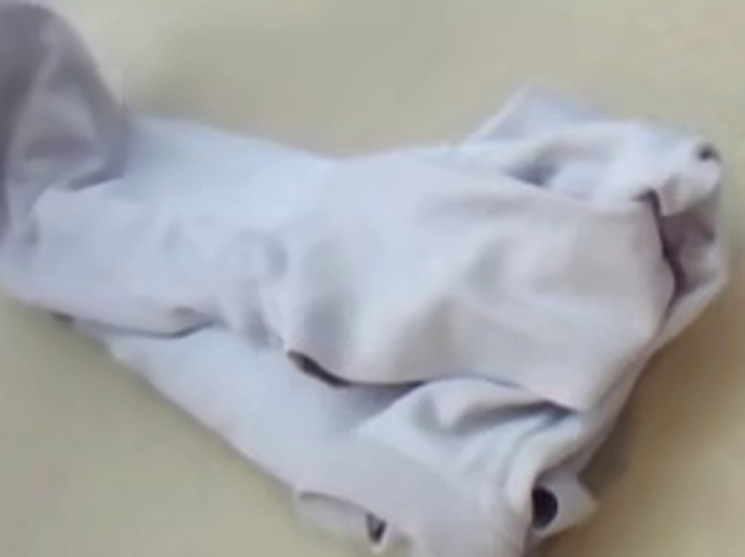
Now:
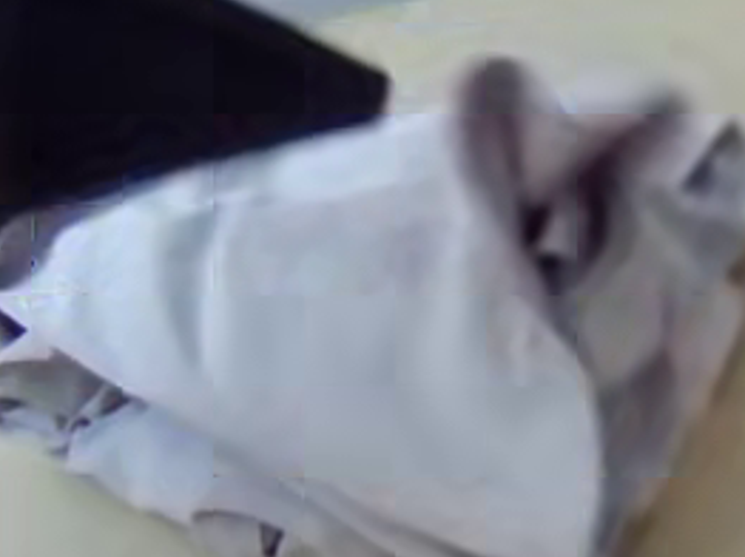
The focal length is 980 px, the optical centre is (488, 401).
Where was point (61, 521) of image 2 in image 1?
[170, 449]
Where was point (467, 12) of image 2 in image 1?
out of view
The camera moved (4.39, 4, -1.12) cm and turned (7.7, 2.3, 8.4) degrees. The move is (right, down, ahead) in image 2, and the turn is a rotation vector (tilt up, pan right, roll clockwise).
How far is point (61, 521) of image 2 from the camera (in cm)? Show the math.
In image 1: (170, 449)
Lens distortion: too large to triangulate
Depth by eye: about 38.6 cm
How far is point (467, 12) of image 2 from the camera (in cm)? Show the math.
In image 1: out of view, so can't triangulate
Depth by eye: about 51.4 cm
